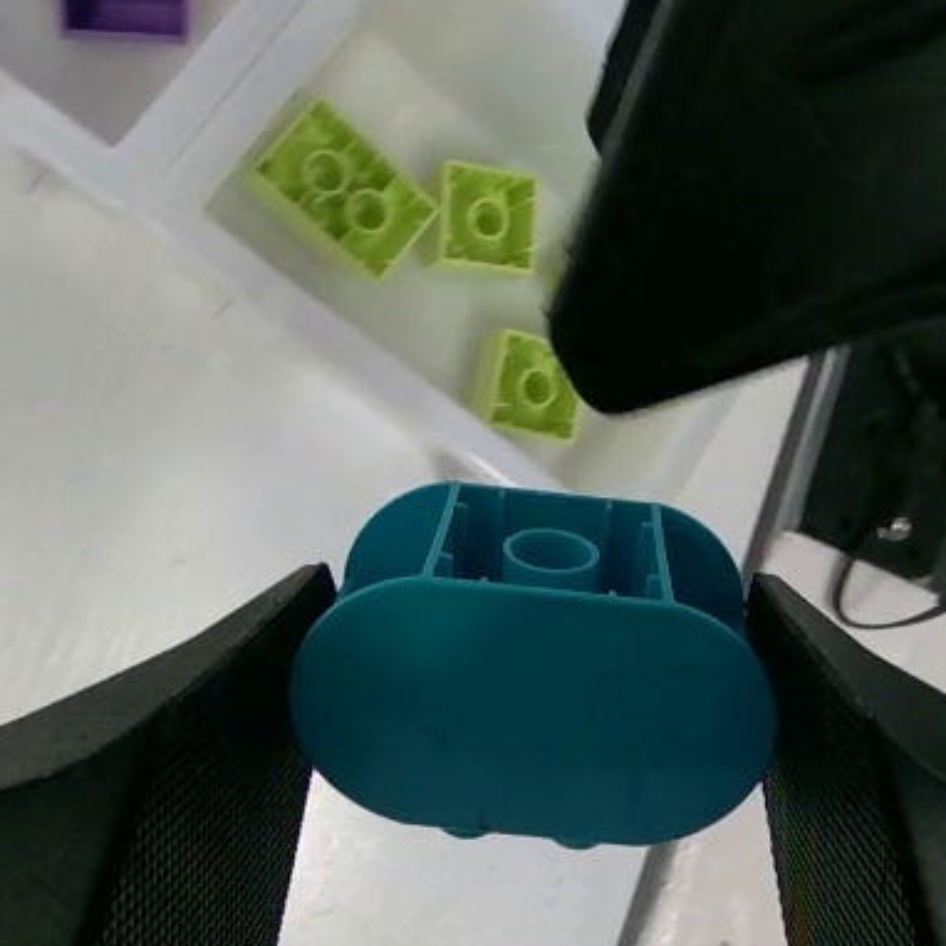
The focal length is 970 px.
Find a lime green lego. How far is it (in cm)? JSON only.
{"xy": [320, 177], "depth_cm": 28.5}
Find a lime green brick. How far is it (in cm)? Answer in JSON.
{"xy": [523, 387], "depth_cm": 31.0}
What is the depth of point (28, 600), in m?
0.271
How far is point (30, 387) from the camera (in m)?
0.269
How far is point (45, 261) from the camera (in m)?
0.270
